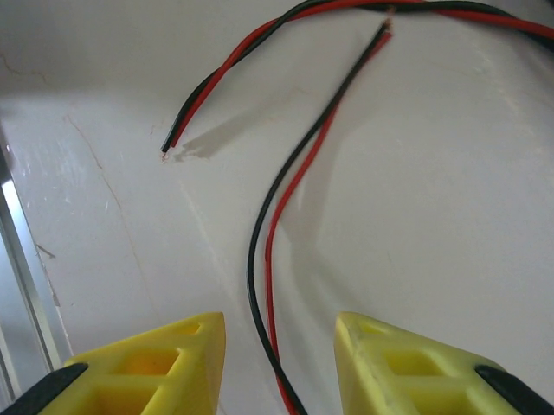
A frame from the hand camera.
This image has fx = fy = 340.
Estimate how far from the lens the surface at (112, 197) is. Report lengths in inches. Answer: 6.9 inches, roughly.
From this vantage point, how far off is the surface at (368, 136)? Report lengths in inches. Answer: Depth: 5.9 inches.
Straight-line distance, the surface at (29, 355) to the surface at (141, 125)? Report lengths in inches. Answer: Around 5.3 inches, point to point.
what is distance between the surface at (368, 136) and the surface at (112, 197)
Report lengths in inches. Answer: Approximately 5.1 inches.
